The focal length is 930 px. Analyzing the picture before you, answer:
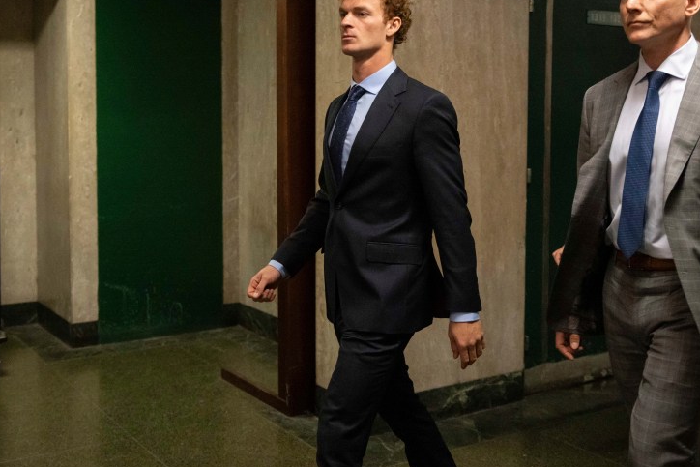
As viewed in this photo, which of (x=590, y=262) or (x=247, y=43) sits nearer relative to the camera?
(x=590, y=262)

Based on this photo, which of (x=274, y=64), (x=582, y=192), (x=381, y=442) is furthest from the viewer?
(x=274, y=64)

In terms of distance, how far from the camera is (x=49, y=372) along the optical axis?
5223 millimetres

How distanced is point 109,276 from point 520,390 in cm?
267

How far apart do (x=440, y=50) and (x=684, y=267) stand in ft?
7.15

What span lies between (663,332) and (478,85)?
7.32 ft

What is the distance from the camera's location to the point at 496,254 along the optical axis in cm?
446

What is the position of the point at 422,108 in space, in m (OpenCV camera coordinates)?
(0.20, -0.35, 2.61)

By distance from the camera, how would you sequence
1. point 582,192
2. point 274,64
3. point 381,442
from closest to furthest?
point 582,192 < point 381,442 < point 274,64

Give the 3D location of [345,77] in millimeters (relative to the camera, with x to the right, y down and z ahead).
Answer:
(-19, -670, 4006)

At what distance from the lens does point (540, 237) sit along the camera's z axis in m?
4.71

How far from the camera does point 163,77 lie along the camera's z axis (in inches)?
232

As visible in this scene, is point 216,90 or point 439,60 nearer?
point 439,60

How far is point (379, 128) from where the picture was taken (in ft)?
8.58

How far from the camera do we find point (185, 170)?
6040 mm

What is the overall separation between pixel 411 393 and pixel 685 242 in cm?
103

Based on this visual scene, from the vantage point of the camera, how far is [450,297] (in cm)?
262

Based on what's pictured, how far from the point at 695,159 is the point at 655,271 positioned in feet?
0.98

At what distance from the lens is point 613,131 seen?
2.44 m

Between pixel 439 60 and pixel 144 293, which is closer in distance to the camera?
pixel 439 60

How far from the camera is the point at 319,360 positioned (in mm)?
4292

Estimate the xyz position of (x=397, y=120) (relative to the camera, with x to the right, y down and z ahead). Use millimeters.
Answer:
(135, -318, 2616)

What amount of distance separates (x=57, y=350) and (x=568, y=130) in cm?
328
